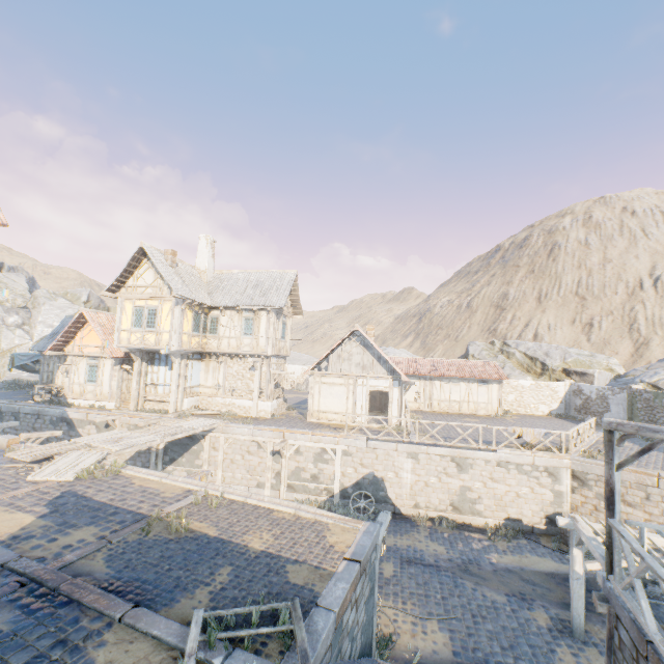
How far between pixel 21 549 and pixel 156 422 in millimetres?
12632

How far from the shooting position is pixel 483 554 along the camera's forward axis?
12.8m

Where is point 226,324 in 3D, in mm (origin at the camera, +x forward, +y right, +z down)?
(21875, -6938, -513)

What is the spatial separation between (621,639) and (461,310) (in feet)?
242

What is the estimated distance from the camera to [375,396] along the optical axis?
25703 mm

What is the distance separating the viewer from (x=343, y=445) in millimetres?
16578

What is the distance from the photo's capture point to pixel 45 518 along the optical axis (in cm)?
746

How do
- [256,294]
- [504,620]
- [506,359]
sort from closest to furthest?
[504,620] → [256,294] → [506,359]

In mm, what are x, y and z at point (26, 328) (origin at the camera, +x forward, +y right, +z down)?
(42969, -39545, -470)

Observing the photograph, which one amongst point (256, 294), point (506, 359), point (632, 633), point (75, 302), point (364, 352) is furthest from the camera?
point (75, 302)

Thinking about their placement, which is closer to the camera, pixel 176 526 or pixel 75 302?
pixel 176 526

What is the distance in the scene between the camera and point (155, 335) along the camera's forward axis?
1931cm

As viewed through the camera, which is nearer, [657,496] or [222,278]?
[657,496]

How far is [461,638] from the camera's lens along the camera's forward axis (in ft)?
28.8

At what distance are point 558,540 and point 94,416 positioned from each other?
955 inches

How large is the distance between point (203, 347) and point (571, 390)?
30353 millimetres

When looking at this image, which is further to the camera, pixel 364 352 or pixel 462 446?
pixel 364 352

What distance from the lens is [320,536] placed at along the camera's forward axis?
24.1 ft

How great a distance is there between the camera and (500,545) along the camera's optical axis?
13547 mm

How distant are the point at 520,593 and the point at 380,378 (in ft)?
37.6

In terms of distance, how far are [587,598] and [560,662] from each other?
3.50 meters

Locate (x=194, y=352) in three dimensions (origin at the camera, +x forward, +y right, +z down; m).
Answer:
(21.72, -8.99, 1.32)

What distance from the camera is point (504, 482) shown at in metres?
15.2
